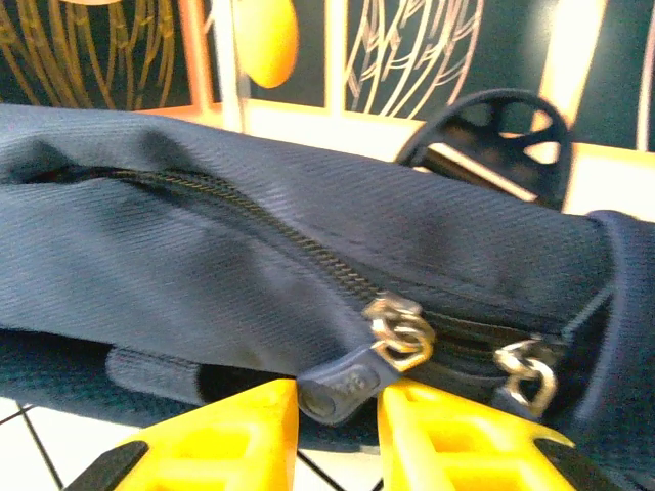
Input: I need to center on the metal slider at <399, 338>. Shift left or right?
1. right
2. left
Output: 1
Input: Would you say the end effector should go up or down, in its camera view, to point directly at the metal slider at <399, 338>?
1. up
2. down
Output: 1
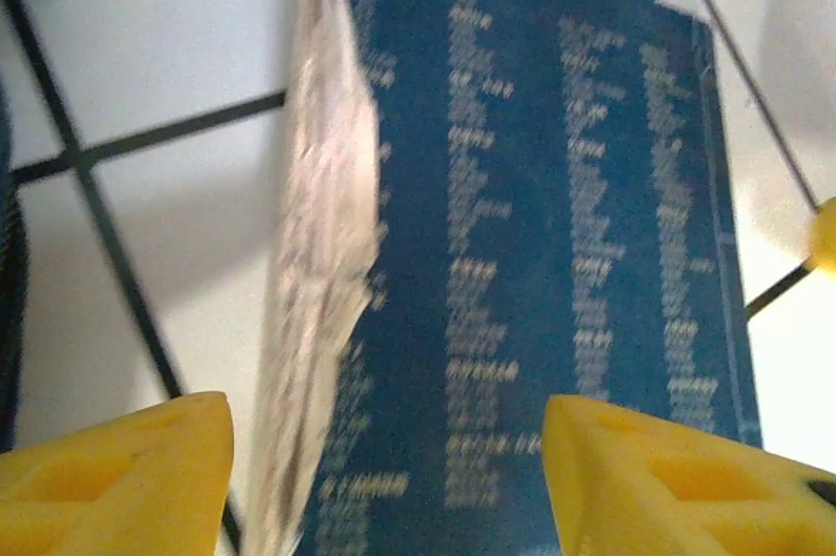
Input: I need to center on the book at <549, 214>. Shift left or right?
1. right
2. left
Output: 1
Input: Would you say the end effector should go up or down, in its camera view, to point directly at the book?
1. down
2. up
Output: 2
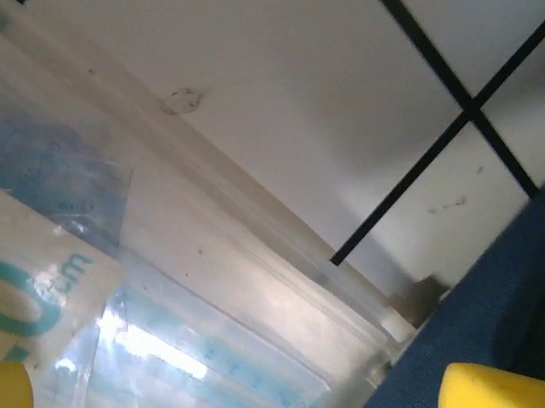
Input: I need to center on the packet at <150, 287>. Shift left or right?
1. right
2. left
Output: 2
